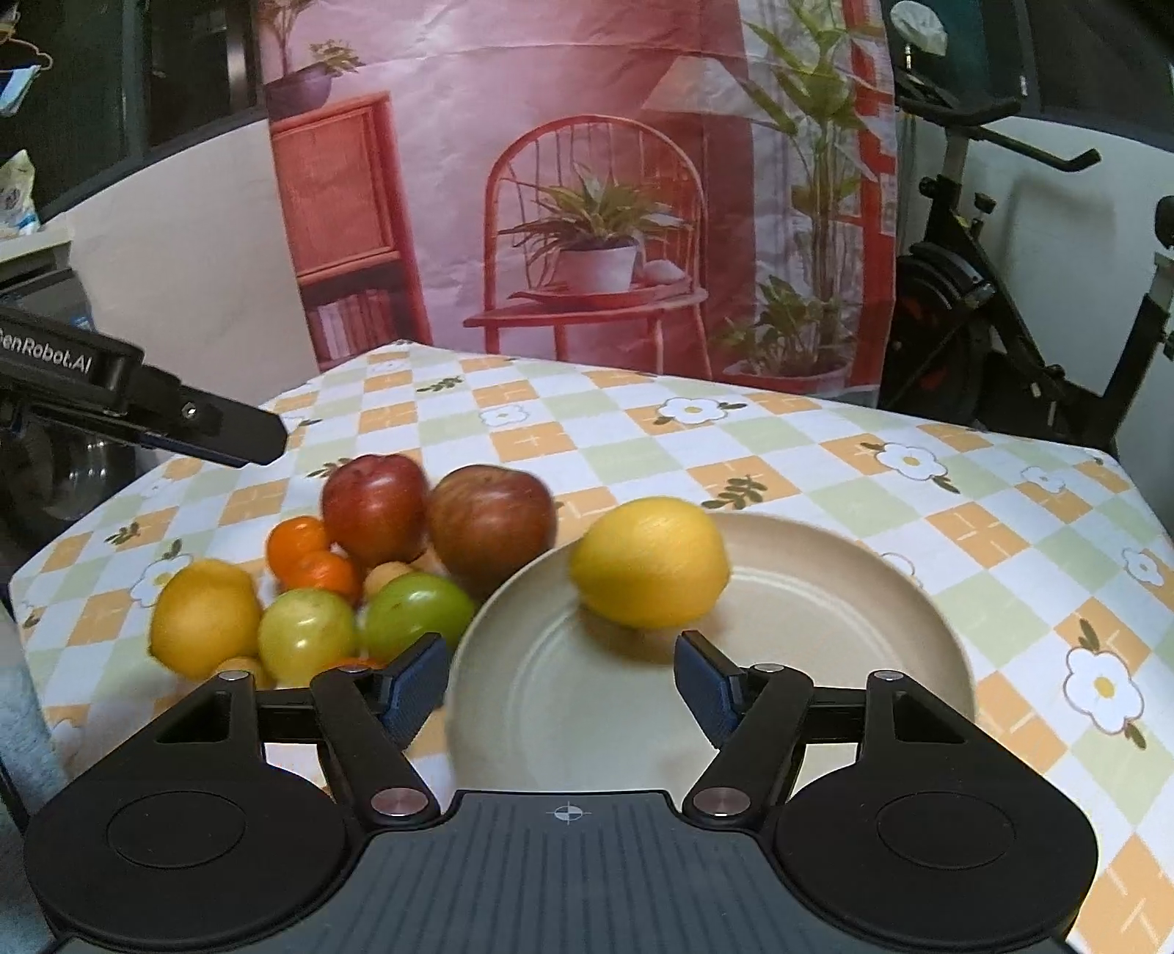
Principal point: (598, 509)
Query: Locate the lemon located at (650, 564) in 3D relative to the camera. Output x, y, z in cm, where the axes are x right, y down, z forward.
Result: [3.4, 2.0, 20.7]
